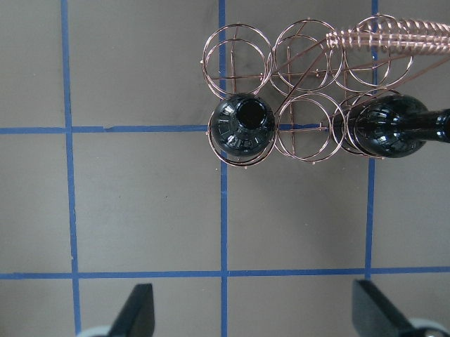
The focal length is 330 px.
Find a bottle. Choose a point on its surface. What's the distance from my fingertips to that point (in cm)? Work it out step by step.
Where the fingertips would meet: at (251, 288), depth ≈ 16.0 cm
Bottle: at (242, 119), depth ≈ 26.2 cm
Forward = object depth - fingertip depth = 26.2 - 16.0 = 10.2 cm
Right of the fingertips ≈ 0.0 cm
Down from the fingertips ≈ -9.8 cm
Straight-line distance = √(forward² + right² + down²) = √(10.2² + 0.0² + (-9.8)²) = 14.1 cm
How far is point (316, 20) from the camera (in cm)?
47.6
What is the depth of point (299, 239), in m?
0.536
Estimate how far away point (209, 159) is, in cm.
52.2
